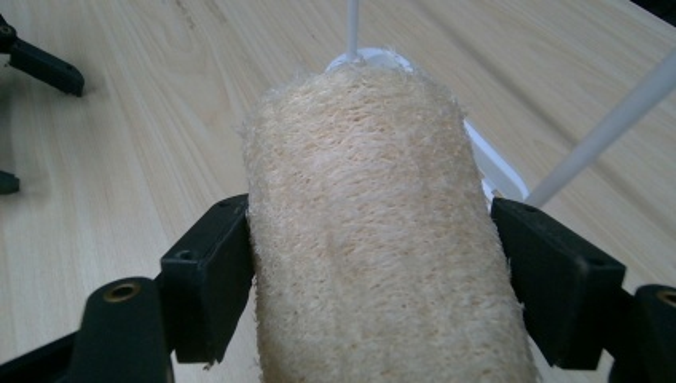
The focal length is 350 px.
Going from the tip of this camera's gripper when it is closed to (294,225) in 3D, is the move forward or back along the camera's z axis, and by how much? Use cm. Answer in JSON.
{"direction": "back", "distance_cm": 3.9}

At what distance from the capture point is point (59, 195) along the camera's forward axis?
0.714ft

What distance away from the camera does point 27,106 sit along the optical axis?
256mm

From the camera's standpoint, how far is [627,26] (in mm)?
286

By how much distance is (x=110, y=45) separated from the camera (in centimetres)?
28.7

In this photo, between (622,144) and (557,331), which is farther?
(622,144)

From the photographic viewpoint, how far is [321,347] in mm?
65

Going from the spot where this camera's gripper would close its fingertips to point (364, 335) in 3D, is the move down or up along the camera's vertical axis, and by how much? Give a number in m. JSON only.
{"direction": "down", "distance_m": 0.020}

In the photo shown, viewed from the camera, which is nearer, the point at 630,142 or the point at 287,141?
the point at 287,141

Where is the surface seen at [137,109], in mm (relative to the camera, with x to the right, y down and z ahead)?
(-145, -60, 251)

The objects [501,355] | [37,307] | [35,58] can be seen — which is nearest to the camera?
[501,355]

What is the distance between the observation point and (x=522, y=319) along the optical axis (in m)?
0.073

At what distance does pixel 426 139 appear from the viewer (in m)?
0.076

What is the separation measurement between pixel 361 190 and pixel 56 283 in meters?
0.206

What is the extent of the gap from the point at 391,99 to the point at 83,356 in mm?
71

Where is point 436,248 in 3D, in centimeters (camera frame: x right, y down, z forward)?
(1.9, 1.1, 6.8)

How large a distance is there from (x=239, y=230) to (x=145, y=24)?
11.88 inches

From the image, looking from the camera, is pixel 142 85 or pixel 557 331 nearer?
pixel 557 331

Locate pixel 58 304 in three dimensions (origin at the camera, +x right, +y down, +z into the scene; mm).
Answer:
(-150, 61, 185)

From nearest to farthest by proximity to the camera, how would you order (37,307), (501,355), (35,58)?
(501,355), (37,307), (35,58)

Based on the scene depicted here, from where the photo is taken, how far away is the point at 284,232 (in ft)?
0.244

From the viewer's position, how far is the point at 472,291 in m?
0.067

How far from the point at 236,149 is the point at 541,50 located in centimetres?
25.0

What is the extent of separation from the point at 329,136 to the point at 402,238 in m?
0.027

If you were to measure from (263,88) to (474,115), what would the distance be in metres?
0.154

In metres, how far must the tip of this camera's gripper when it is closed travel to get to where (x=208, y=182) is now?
0.140

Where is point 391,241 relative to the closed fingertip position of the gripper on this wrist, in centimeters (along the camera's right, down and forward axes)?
(0.2, 0.3, -4.5)
